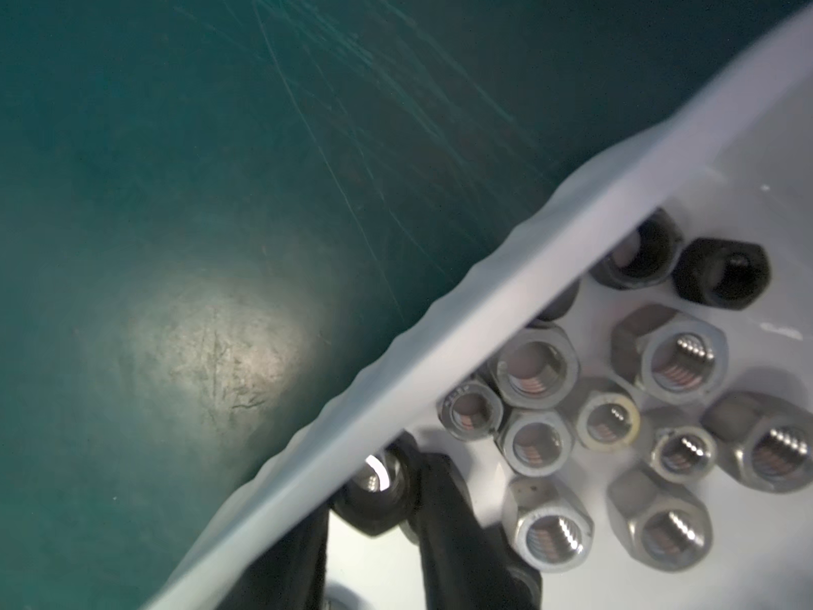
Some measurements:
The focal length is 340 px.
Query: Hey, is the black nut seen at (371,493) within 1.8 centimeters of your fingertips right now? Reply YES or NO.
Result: YES
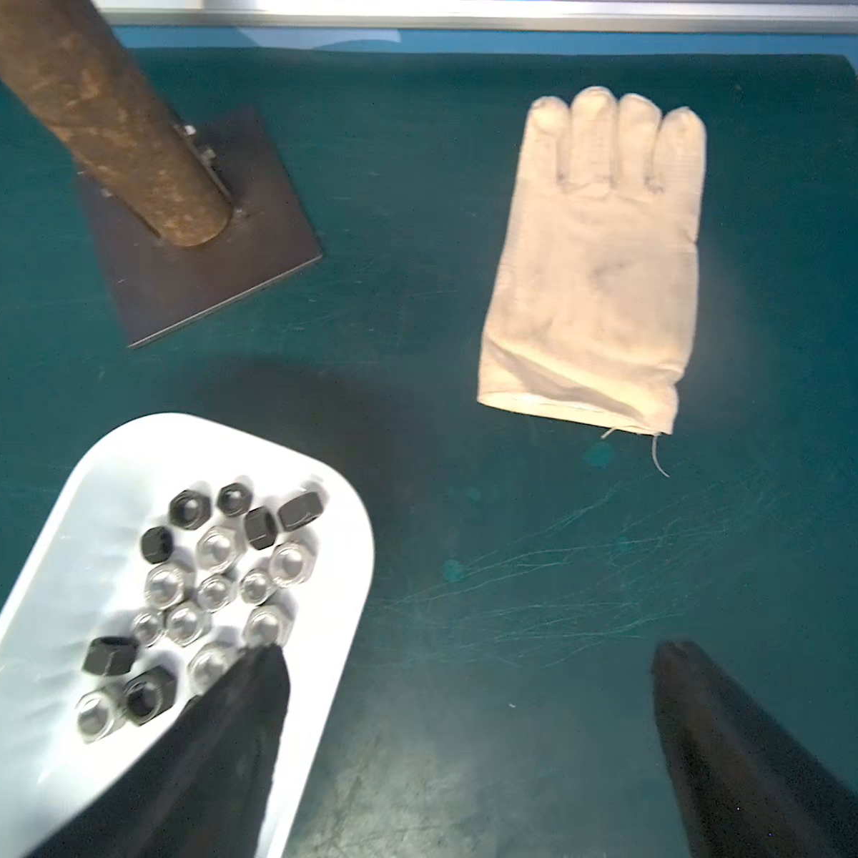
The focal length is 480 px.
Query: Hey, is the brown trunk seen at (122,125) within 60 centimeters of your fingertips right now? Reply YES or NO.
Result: YES
